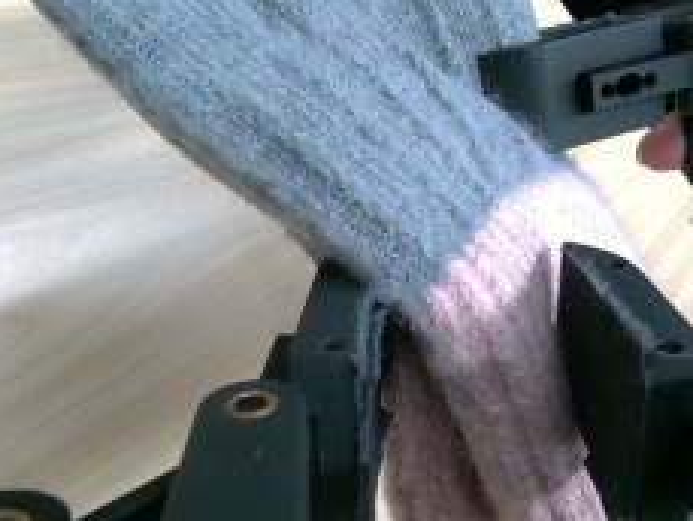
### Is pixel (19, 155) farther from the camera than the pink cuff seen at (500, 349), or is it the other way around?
It would be pixel (19, 155).

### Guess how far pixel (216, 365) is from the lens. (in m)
0.232 meters.

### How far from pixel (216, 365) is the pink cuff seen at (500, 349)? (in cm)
Around 15.9 centimeters, point to point.

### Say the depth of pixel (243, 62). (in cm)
Estimated at 8.6 centimeters.

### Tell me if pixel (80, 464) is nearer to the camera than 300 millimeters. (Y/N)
Y

